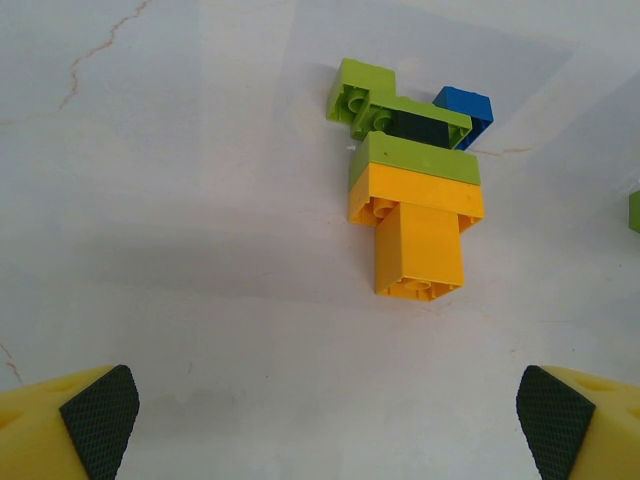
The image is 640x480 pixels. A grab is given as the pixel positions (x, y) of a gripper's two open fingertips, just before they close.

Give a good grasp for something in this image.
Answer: [[336, 211], [468, 247]]

